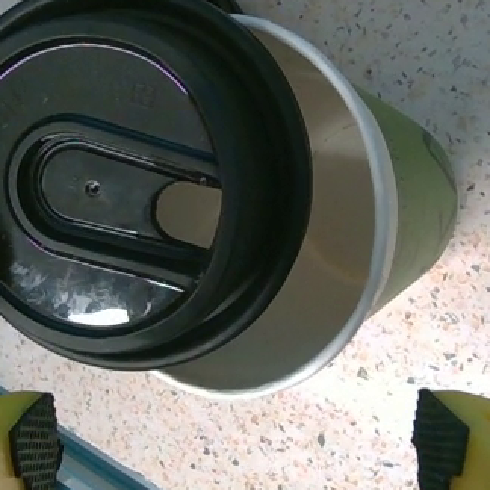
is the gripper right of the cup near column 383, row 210 no
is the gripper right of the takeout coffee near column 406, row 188 no
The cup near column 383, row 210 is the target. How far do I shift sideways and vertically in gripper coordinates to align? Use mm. 29 mm to the right, 20 mm up
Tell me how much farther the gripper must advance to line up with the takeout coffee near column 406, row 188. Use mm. ~48 mm
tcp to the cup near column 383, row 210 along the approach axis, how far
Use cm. ~3.3 cm
